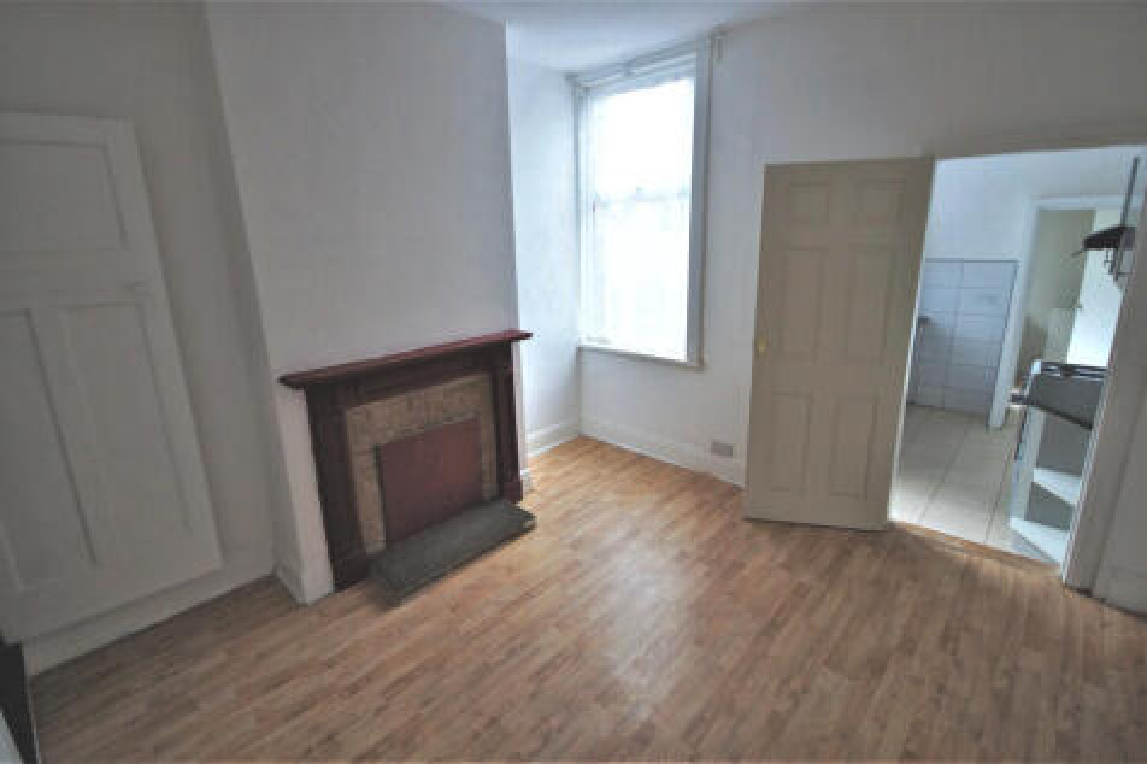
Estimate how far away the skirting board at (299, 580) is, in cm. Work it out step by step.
Edges: (274, 576), (333, 589)
True size: about 30.0 cm
Size in the image = sqrt((333 - 274)^2 + (589 - 576)^2) = 60 px
Focal length: about 480 px
Distance from the camera = focal length * true size / size in the image = 480 * 30.0 / 60 = 240.0 cm
